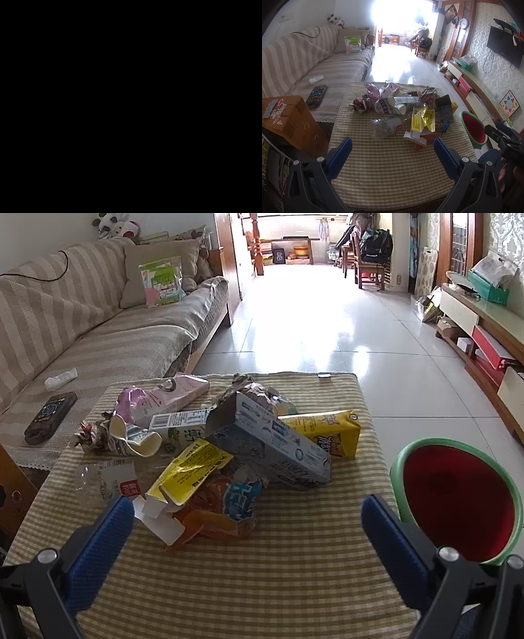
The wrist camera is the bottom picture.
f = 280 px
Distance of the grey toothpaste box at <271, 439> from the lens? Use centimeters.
27.0 cm.
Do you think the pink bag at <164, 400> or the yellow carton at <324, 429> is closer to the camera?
The yellow carton.
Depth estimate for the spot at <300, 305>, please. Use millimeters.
2218 mm.
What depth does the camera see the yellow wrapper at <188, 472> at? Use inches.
11.3 in.
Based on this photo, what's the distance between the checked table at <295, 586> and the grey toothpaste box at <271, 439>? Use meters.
0.154 m.
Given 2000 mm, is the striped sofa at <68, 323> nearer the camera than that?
Yes.
